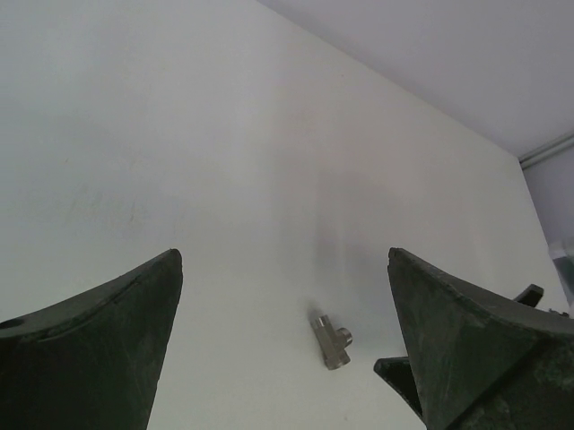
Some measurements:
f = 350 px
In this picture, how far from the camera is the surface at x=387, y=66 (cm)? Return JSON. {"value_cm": 69.8}
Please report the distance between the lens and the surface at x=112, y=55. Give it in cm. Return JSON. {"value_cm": 38.6}
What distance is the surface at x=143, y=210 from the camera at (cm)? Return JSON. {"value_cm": 33.4}
